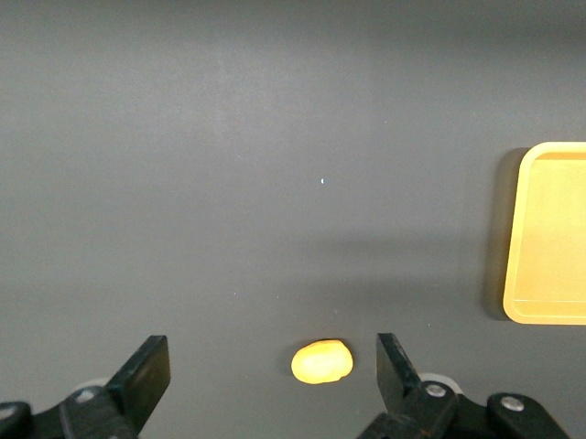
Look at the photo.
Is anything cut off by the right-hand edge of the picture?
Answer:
Yes, the yellow tray is.
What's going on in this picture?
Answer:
Two black gripper fingers reach in from the bottom over a plain grey surface, with a small rounded yellow object near them and part of a yellow tray at the right.
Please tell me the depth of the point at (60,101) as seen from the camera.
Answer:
19.8 inches
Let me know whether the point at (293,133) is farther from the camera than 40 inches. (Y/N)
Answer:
N
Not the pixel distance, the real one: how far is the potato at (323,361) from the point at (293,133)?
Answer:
13.1 inches
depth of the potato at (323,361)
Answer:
20.4 inches
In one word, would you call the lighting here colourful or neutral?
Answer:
Neutral
